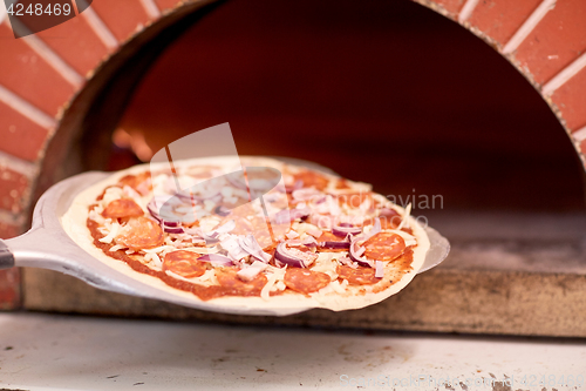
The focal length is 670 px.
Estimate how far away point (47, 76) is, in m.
0.643
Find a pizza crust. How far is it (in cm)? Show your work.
Position in the image: (265, 305)
Edges: (65, 214), (406, 284)
Size in the image = sqrt((406 - 65)^2 + (284 - 214)^2) = 348 px
True size ≈ 28.0 cm
Distance = focal length * true size / size in the image = 670 * 28.0 / 348 = 53.9 cm
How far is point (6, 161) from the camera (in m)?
0.652
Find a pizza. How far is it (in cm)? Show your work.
Position in the image: (251, 234)
Edges: (65, 216), (423, 251)
Size in the image = sqrt((423 - 65)^2 + (251 - 216)^2) = 360 px
True size ≈ 33.0 cm
Distance = focal length * true size / size in the image = 670 * 33.0 / 360 = 61.4 cm
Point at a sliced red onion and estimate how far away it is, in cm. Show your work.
Position in the image: (293, 256)
Edges: (274, 250), (313, 261)
Size in the image = sqrt((313 - 274)^2 + (261 - 250)^2) = 41 px
True size ≈ 3.4 cm
Distance = focal length * true size / size in the image = 670 * 3.4 / 41 = 55.6 cm
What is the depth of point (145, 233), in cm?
59.3
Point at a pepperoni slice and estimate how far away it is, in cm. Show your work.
Position in the image: (238, 283)
Edges: (216, 275), (261, 288)
Size in the image = sqrt((261 - 216)^2 + (288 - 275)^2) = 47 px
True size ≈ 3.8 cm
Distance = focal length * true size / size in the image = 670 * 3.8 / 47 = 54.2 cm
